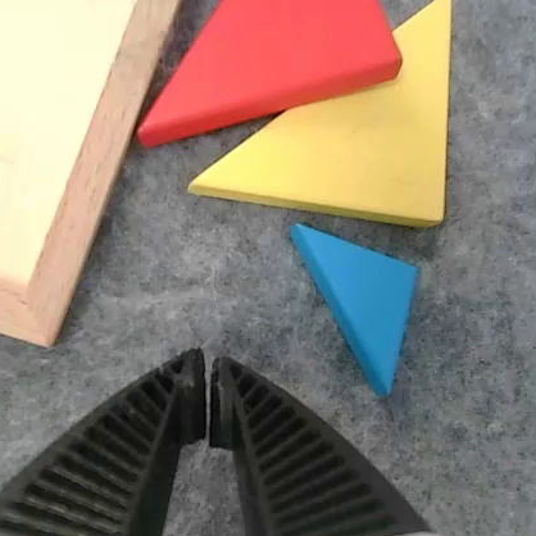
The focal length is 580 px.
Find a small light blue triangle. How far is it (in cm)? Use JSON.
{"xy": [366, 286], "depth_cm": 14.6}
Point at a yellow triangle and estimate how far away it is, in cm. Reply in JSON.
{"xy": [363, 154], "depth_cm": 15.2}
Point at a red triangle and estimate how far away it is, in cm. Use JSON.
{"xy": [293, 39], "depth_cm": 14.4}
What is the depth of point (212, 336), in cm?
14.3
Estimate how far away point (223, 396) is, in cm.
11.3
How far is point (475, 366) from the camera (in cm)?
16.1
